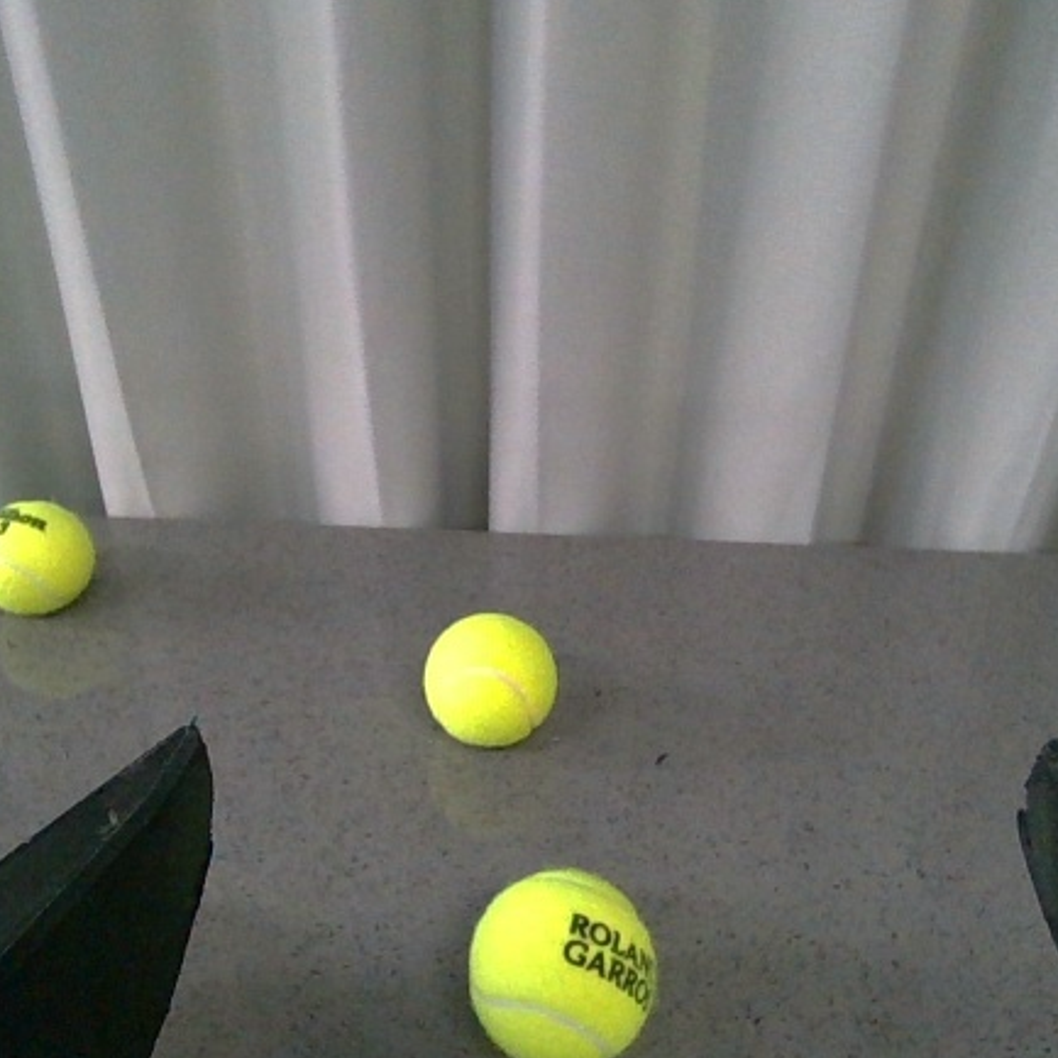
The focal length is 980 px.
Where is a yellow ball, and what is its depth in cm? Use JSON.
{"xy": [28, 555], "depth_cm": 56.5}
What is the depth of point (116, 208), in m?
0.590
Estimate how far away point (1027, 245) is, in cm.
60.4
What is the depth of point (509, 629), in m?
0.491
